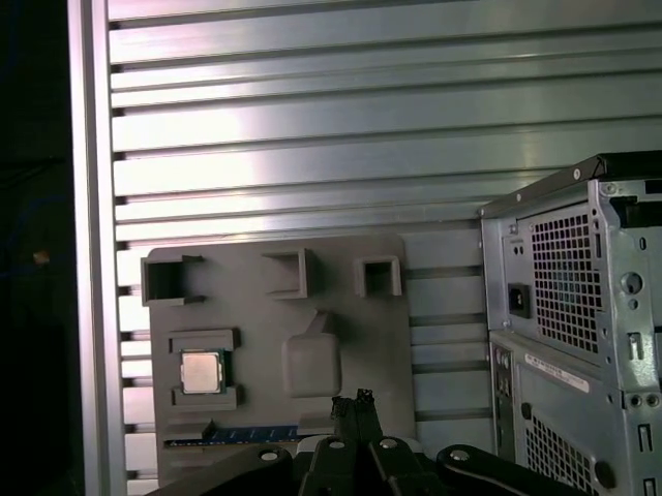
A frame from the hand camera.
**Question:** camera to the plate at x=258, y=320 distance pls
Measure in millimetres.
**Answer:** About 344 millimetres

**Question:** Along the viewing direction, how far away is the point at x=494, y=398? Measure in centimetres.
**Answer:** About 32.5 centimetres

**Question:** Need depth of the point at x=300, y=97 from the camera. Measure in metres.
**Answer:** About 0.356 metres

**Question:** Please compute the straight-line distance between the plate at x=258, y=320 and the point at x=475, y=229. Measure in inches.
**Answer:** About 7.8 inches

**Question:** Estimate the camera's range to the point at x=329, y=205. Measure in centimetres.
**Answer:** About 35.2 centimetres

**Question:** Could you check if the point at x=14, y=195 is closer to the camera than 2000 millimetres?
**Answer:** Yes

